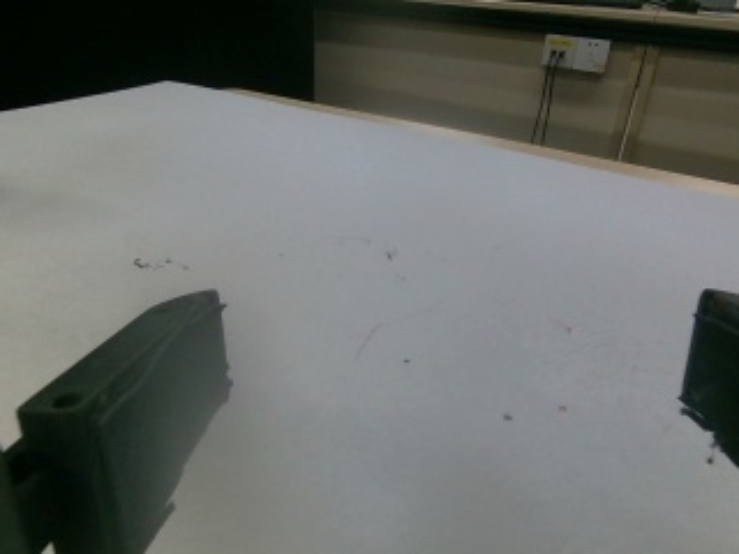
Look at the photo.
Query: Hey, which is nearer the camera, the surface at (463, 446) or the surface at (287, 354)?
Result: The surface at (463, 446)
Query: The surface at (109, 28) — depth?
Result: Around 91.0 centimetres
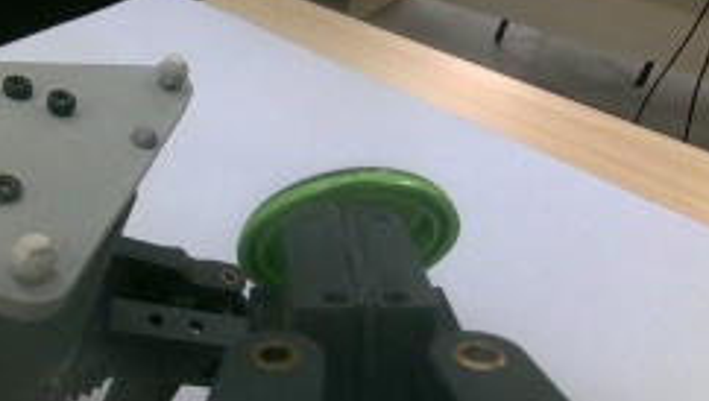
Query: Hey, which is nearer the camera, the surface at (71, 33) or the surface at (458, 194)?
Result: The surface at (458, 194)
Query: The surface at (388, 130) — depth?
Result: Around 36.9 centimetres
